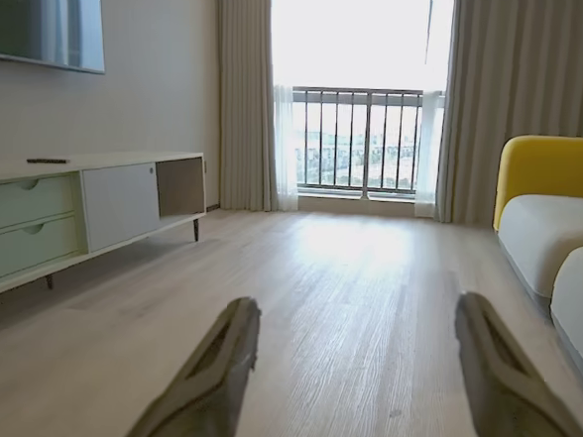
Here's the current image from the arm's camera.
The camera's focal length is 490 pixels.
When you look at this picture and think about how far things are from the camera, which would you say is nearer, the surface at (168, 335) or the surface at (504, 85)? Answer: surface at (168, 335)
When you look at this picture and think about how far things are from the camera, which would you say is nearer, the surface at (177, 169) or the surface at (414, 352)? Answer: surface at (414, 352)
When you look at this picture and think about how far things are from the camera, which would you say is nearer, the surface at (323, 260) or the surface at (291, 170)? Answer: surface at (323, 260)
Please compute the straight-line distance between the surface at (504, 85) and the surface at (291, 170). Use metres. Leave out the unit. Answer: 1.70
